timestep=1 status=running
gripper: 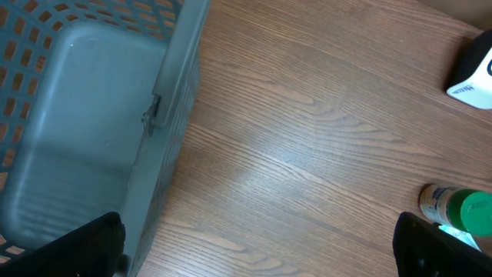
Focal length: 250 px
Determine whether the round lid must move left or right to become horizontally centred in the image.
Left.
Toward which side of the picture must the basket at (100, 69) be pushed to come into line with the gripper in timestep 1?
Right.
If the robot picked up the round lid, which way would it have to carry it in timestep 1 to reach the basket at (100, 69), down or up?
Up.
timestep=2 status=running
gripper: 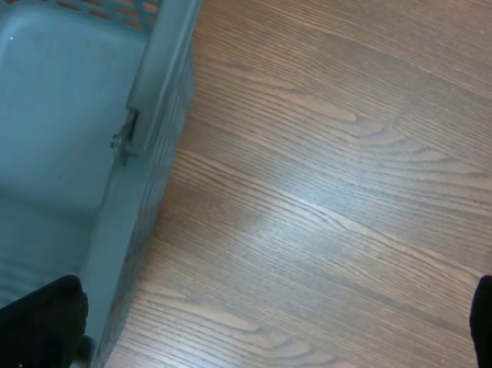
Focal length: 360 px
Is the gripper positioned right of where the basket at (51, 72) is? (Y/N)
Y.
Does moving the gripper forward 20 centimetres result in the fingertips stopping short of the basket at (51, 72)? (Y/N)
Y.
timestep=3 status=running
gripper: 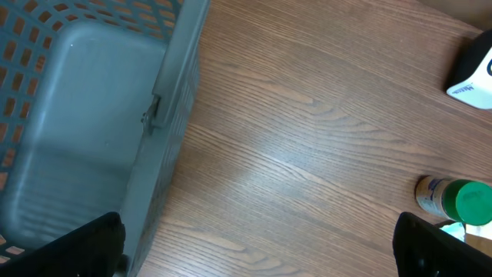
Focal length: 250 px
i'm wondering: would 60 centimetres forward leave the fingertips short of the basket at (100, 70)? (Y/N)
N.
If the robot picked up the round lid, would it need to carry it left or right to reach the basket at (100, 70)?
Left.
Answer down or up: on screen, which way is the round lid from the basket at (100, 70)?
Down.
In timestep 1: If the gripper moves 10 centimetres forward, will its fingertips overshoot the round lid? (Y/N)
N.
